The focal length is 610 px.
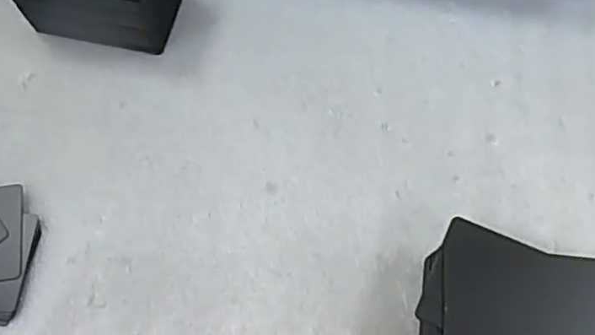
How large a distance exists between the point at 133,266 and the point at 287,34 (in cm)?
16.8

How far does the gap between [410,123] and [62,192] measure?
199mm

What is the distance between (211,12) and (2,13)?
0.131 metres

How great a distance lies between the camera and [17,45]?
0.367 m

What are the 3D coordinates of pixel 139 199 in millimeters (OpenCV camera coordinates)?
(-87, 18, 331)

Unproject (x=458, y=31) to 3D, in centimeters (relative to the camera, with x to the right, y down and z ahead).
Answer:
(9.7, -8.2, 38.1)

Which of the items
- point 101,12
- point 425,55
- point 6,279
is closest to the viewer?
point 6,279

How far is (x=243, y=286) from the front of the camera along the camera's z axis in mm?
314

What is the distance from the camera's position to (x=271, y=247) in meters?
0.323

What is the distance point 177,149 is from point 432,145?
0.144 metres

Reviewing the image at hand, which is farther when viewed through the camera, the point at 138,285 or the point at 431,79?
the point at 431,79

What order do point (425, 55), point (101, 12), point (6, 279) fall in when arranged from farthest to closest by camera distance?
1. point (425, 55)
2. point (101, 12)
3. point (6, 279)

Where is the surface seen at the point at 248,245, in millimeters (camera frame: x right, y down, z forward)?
(-27, 42, 324)

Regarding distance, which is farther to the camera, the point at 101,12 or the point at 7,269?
the point at 101,12

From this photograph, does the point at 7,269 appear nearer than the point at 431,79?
Yes

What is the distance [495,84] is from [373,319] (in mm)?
157

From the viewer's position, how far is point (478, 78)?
1.210 ft

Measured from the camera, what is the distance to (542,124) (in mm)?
356

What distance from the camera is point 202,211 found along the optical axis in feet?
1.090

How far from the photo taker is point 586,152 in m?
0.348

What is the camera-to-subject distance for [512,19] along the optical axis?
1.269ft

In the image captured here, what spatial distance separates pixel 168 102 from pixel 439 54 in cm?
16.4

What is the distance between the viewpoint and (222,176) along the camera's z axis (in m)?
0.340
